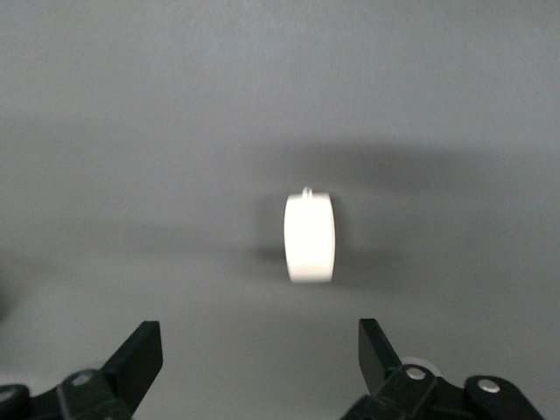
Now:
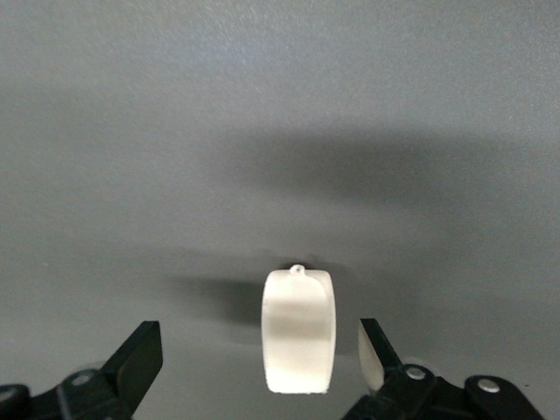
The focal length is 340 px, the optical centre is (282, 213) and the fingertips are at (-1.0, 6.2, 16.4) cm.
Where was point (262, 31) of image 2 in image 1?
[267, 35]
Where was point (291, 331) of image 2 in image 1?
[304, 240]
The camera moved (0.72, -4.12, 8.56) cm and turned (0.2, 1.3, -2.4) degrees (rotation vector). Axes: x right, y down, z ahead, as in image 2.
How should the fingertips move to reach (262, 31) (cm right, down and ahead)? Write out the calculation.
Same point in image 1: (267, 35)
Lens distortion: small
With the camera's turn undone = (267, 35) rotated by (-0.2, -1.3, 2.4) degrees = (267, 36)
Parallax in x = 267 - 262 = 5 px, too small to triangulate
Depth: about 14.9 cm
Right of the camera = (x - centre x) * depth / focal length = (262 - 282) * 14.9 / 340 = -0.9 cm
Down from the camera = (y - centre y) * depth / focal length = (31 - 213) * 14.9 / 340 = -8.0 cm
Offset = (right, down, depth) - fingertips = (-0.9, -8.0, 14.9) - (-1.0, 6.2, 16.4) = (0.1, -14.2, -1.5) cm
Between the fingers? no
